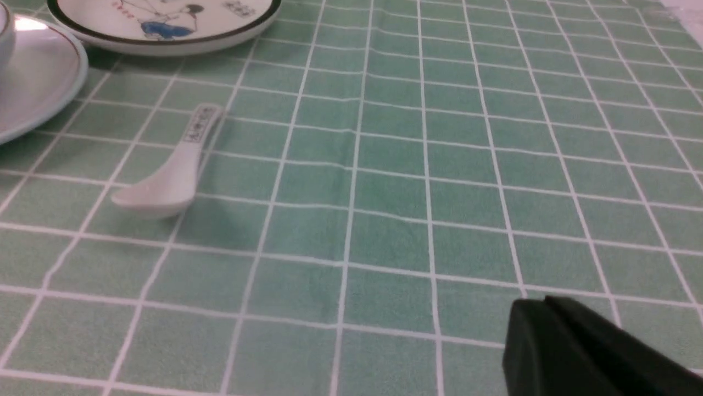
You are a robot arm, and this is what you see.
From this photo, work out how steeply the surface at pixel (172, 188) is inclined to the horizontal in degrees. ~16°.
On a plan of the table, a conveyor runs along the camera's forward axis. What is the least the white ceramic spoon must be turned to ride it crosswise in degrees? ~86°.
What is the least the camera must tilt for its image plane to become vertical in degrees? ~45°.
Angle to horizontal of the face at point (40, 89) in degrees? ~15°.
